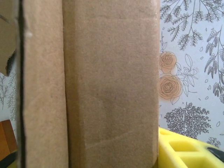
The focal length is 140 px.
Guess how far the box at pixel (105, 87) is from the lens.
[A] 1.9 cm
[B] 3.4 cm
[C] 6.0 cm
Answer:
[C] 6.0 cm
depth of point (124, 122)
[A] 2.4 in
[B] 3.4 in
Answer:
[A] 2.4 in
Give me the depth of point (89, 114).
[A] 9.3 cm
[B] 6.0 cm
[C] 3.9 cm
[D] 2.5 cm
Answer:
[B] 6.0 cm
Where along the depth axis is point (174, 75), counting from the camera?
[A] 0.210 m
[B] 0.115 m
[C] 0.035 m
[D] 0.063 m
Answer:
[A] 0.210 m
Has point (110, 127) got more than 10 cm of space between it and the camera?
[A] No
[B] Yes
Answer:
[A] No
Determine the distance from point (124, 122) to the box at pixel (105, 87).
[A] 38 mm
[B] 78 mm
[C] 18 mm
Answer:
[C] 18 mm
